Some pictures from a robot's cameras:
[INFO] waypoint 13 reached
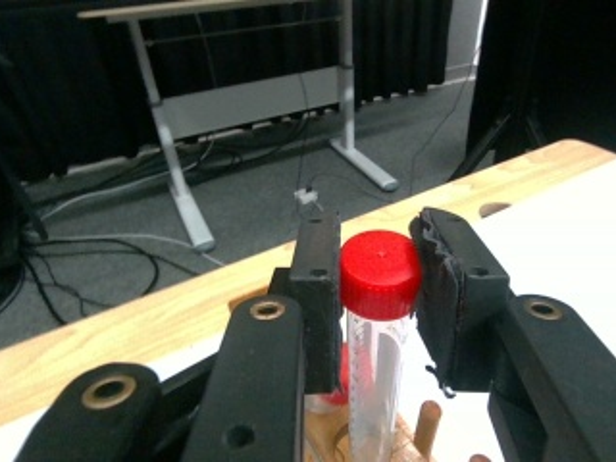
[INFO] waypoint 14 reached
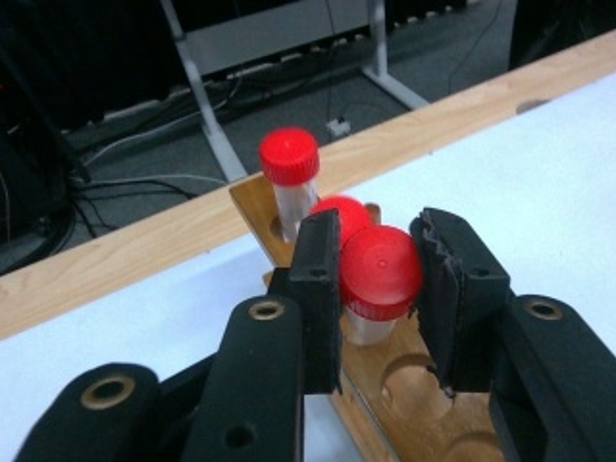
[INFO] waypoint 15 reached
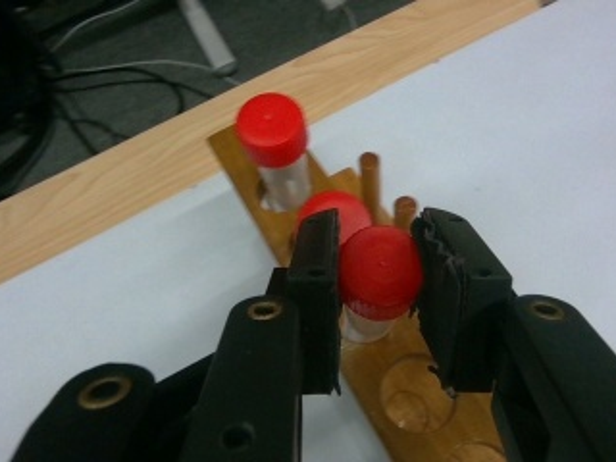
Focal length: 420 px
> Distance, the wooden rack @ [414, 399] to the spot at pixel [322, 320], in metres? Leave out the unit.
0.06
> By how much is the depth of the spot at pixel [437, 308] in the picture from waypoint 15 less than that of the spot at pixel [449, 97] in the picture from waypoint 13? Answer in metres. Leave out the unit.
2.38
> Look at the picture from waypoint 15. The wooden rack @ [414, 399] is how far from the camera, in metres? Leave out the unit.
0.12
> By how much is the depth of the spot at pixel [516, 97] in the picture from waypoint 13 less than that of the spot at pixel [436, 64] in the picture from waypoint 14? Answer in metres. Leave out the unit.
0.50
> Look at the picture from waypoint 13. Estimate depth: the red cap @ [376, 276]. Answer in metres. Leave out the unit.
0.08
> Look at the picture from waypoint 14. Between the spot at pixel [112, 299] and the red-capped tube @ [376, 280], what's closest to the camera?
red-capped tube @ [376, 280]
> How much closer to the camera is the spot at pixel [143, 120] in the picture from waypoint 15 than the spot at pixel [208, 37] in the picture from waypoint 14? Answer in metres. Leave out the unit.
0.20
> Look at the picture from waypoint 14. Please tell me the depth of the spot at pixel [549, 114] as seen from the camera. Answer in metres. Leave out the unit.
0.37
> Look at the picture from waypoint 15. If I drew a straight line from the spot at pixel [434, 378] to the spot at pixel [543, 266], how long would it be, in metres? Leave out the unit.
0.13
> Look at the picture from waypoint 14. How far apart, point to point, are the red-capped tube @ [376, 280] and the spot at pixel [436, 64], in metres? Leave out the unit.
2.00
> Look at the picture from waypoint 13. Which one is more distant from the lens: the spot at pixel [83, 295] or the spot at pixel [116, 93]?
spot at pixel [116, 93]
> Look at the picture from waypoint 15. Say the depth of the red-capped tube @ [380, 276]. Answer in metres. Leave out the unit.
0.08
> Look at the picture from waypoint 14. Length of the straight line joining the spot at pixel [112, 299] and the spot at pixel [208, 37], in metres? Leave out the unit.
1.41
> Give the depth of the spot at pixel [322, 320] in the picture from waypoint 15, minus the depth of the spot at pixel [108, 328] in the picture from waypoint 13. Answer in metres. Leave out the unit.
-0.29
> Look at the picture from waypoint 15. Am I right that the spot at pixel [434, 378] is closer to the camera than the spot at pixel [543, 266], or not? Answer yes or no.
Yes.
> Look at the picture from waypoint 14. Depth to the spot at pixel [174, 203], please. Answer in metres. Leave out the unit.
1.43
